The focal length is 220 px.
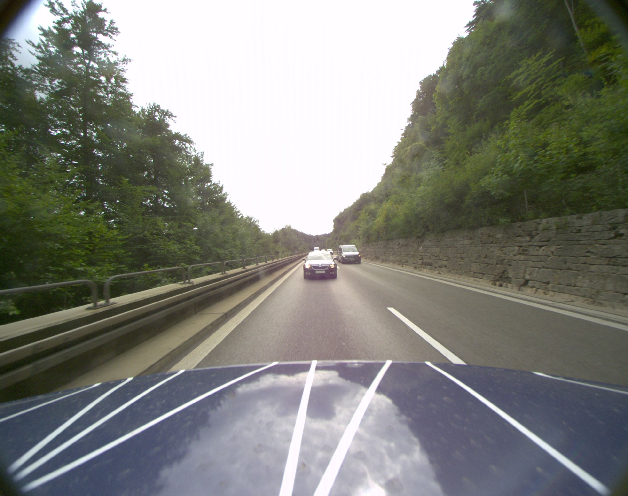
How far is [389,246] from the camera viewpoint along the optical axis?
2082 centimetres

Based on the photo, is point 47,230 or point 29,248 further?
point 29,248

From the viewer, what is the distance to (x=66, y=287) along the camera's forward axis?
6.05m

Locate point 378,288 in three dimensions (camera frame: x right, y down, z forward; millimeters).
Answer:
(2594, 1535, 9002)

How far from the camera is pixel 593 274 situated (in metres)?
5.24

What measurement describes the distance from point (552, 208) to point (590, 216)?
6.66 feet

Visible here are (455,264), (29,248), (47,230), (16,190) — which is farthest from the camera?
(455,264)

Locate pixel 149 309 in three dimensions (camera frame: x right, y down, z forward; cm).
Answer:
(-283, 101, 375)

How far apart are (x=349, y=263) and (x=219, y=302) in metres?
18.6

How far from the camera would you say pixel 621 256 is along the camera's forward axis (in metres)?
4.89

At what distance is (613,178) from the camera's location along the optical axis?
5345mm

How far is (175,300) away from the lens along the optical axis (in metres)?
4.44

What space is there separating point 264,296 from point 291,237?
7061cm

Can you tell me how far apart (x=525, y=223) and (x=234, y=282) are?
10274 mm

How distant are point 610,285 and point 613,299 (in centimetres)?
34

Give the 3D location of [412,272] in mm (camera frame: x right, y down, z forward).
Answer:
(6109, 1403, 13819)

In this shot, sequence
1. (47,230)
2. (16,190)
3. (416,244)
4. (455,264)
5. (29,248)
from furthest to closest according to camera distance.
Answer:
(416,244), (455,264), (29,248), (47,230), (16,190)

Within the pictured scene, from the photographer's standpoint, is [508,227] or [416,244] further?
[416,244]

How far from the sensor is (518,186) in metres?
8.40

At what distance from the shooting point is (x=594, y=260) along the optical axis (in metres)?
5.35

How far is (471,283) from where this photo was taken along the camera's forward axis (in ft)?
30.0

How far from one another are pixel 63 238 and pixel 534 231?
1363 centimetres

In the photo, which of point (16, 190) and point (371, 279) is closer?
point (16, 190)
